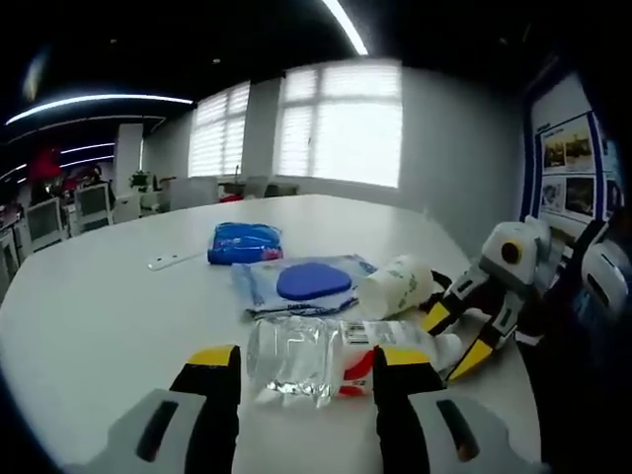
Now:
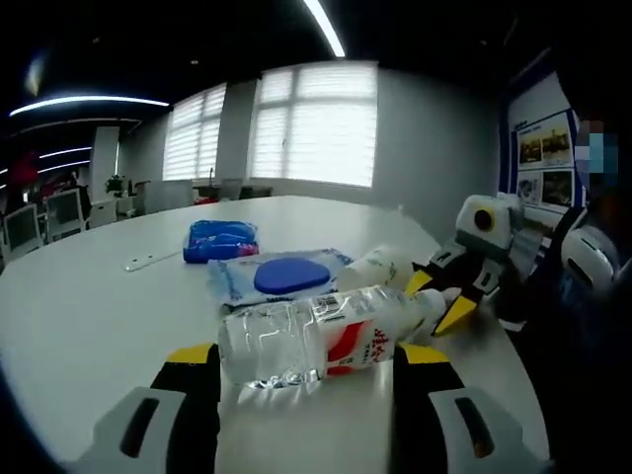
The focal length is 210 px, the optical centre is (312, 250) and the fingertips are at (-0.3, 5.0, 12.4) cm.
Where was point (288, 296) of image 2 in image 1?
[309, 303]
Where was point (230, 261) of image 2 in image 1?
[254, 264]
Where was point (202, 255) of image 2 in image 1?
[227, 257]
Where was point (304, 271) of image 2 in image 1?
[326, 277]
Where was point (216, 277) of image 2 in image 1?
[240, 282]
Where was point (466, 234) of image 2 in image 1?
[491, 262]
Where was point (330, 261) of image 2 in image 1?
[352, 268]
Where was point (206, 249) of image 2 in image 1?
[231, 252]
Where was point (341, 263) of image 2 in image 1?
[363, 270]
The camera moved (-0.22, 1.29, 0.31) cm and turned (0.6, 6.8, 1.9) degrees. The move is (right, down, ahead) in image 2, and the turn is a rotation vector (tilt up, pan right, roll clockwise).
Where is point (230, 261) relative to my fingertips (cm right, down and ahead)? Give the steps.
Match in image 1: (254, 264)
Lens distortion: small
Without the rotation = (254, 264) rotated by (-0.6, -6.8, -1.9) degrees = (227, 269)
Shift in y = 269 − 261 = 8 px, too small to triangulate
Depth ≈ 28.3 cm
Right of the camera ≈ -11.7 cm
Down from the camera ≈ 1.6 cm
From the fingertips = (right, down, depth) − fingertips = (-11.7, 1.6, 28.3) − (-0.3, 5.0, 12.4) = (-11.4, -3.4, 15.9) cm
Between the fingers? no
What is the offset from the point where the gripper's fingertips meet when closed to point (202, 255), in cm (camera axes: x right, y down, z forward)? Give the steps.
Match in image 1: (227, 257)
Lens distortion: small
Without the rotation = (227, 257) rotated by (-0.6, -6.8, -1.9) degrees = (197, 263)
Shift in y = 263 − 255 = 8 px, too small to triangulate
Depth ≈ 31.1 cm
Right of the camera ≈ -18.1 cm
Down from the camera ≈ 0.8 cm
From the fingertips = (right, down, depth) − fingertips = (-18.1, 0.8, 31.1) − (-0.3, 5.0, 12.4) = (-17.8, -4.2, 18.7) cm
Between the fingers? no
